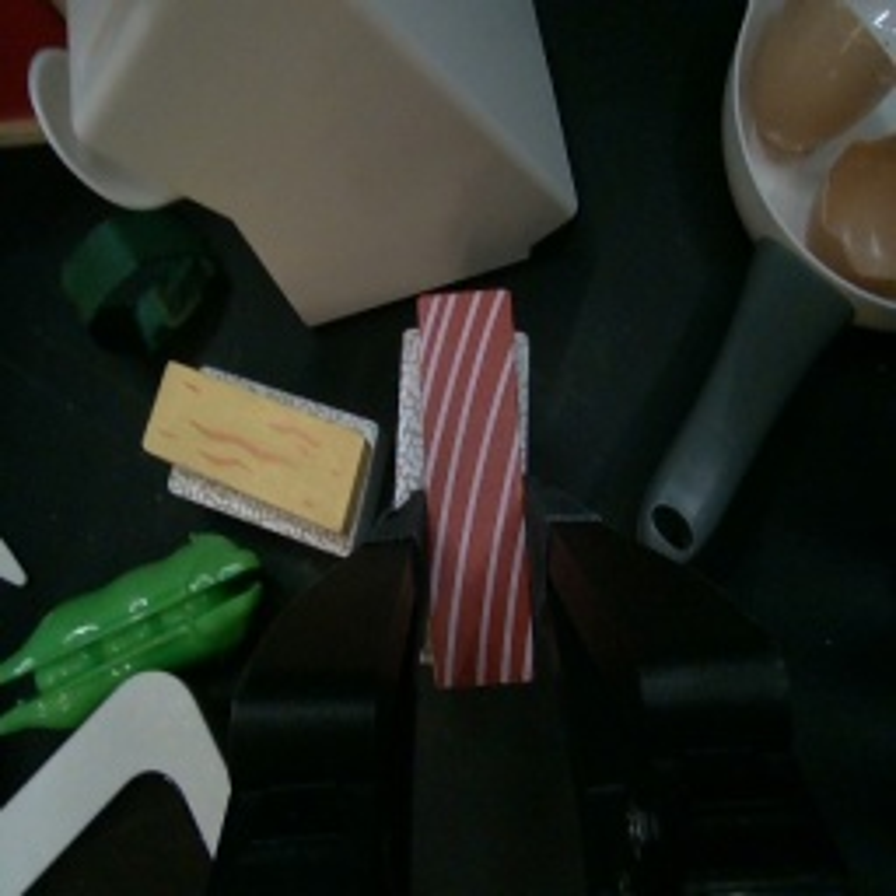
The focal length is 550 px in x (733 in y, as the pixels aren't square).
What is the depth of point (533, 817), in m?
0.180
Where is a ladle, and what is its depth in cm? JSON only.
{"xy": [747, 372], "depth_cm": 17.0}
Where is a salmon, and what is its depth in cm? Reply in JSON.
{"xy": [467, 484], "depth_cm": 13.1}
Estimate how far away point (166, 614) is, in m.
0.185
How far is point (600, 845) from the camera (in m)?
0.101
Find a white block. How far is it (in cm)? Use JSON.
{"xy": [316, 141], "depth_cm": 13.7}
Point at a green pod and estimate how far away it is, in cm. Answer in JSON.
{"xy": [124, 624], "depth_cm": 18.4}
